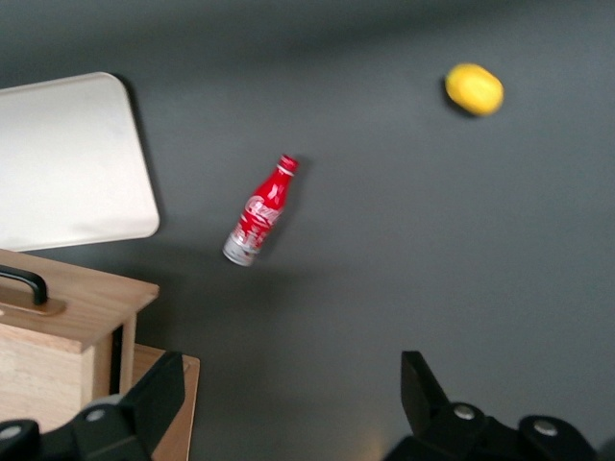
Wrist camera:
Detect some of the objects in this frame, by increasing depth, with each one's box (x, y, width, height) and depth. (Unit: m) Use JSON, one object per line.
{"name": "yellow lemon", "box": [445, 63, 59, 53], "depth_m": 0.504}
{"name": "red coca-cola bottle", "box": [223, 155, 76, 111], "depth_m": 0.549}
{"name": "white tray", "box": [0, 73, 159, 178], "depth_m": 0.595}

